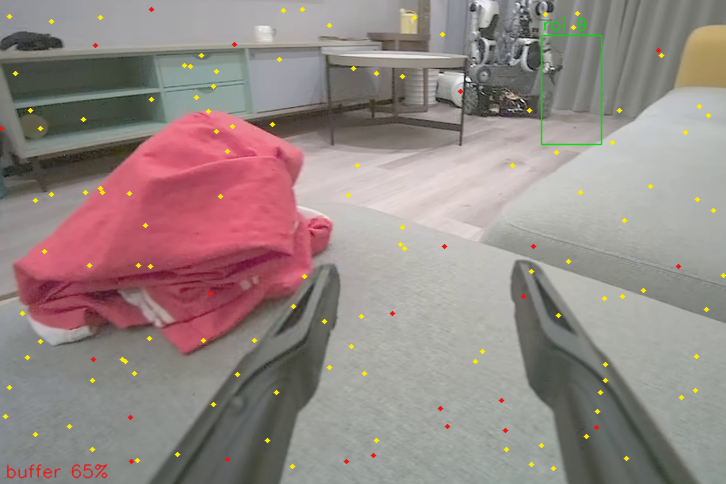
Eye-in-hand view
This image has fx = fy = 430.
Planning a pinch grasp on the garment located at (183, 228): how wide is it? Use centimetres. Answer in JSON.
{"estimate_cm": 15}
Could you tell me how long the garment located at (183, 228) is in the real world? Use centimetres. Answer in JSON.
{"estimate_cm": 25}
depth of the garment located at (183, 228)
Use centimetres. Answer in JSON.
{"estimate_cm": 30}
